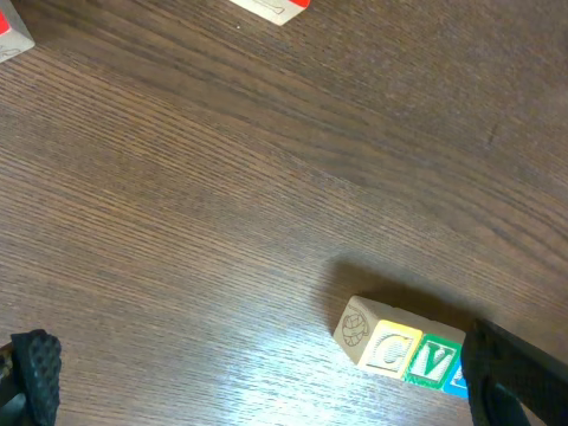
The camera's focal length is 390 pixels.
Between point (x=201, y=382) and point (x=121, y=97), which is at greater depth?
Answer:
point (x=201, y=382)
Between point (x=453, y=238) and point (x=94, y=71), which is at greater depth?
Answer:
point (x=453, y=238)
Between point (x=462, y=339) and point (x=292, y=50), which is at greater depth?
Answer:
point (x=292, y=50)
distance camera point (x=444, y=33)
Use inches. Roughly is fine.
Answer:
8 inches
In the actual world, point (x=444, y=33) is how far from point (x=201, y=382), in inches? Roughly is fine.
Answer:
9 inches
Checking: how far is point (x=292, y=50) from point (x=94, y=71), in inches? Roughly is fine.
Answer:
4 inches
